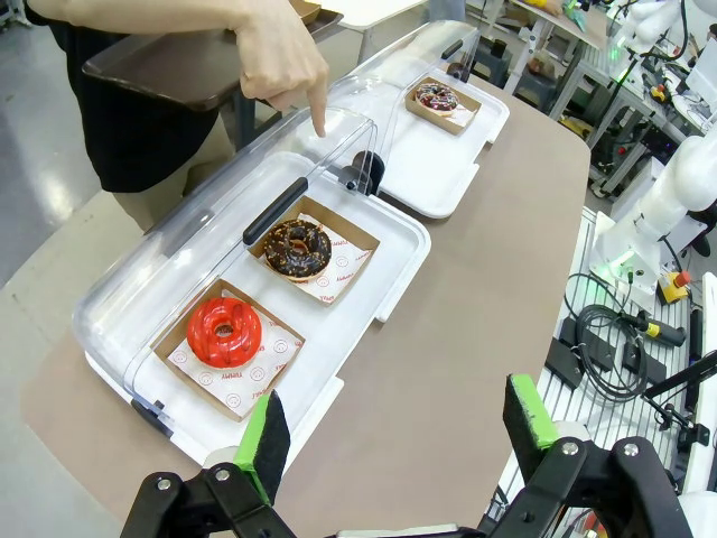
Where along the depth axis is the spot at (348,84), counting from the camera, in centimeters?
56 centimeters from the camera.
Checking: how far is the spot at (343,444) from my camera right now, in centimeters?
It's about 46 centimeters away.
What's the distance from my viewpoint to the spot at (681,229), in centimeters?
Roughly 169 centimeters.
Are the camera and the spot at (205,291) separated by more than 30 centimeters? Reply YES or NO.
YES
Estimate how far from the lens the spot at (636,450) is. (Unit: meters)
Somewhere near 0.09 meters.
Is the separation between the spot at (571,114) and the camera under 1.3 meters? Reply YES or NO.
NO
